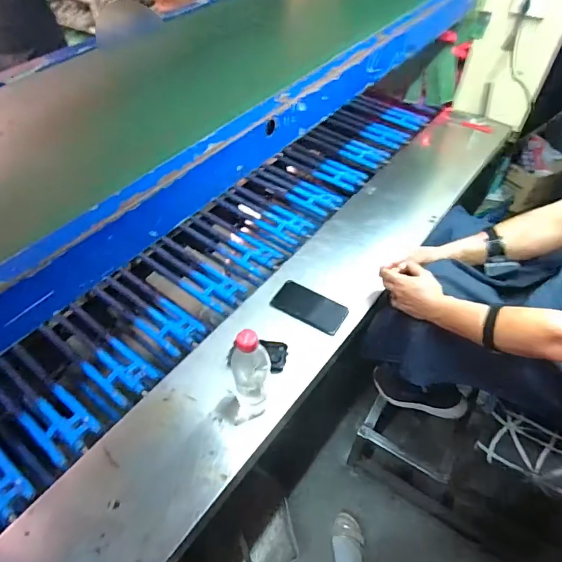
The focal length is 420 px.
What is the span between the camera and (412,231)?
3.534 feet

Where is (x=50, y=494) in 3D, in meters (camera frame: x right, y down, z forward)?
(-0.367, 0.341, 0.672)

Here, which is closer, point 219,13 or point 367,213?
point 367,213

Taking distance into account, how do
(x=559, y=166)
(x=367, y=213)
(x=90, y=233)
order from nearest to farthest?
(x=90, y=233), (x=367, y=213), (x=559, y=166)

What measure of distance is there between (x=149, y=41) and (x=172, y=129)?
9.47 inches

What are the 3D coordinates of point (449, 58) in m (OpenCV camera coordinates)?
(0.536, -0.707, 1.337)

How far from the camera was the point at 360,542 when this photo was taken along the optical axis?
46.32 inches

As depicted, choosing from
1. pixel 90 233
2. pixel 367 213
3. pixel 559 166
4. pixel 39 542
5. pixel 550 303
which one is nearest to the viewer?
pixel 90 233

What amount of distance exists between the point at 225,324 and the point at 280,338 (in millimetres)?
123

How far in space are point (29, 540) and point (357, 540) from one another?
2.878 ft

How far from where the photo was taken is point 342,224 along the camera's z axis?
1125 mm

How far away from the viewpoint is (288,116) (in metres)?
0.694

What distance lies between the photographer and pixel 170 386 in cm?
78.2

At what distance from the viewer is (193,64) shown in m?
1.277

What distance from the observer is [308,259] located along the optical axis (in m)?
1.027

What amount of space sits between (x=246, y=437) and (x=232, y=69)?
116.1cm

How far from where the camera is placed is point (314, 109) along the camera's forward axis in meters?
0.742

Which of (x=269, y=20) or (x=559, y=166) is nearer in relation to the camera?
(x=269, y=20)

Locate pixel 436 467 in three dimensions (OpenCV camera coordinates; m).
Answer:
(0.440, 0.526, 1.188)

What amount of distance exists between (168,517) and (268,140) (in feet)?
1.999

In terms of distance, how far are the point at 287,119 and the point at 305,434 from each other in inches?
39.45

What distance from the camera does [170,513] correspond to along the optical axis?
64.4 centimetres

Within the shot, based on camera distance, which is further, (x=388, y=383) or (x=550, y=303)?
(x=388, y=383)
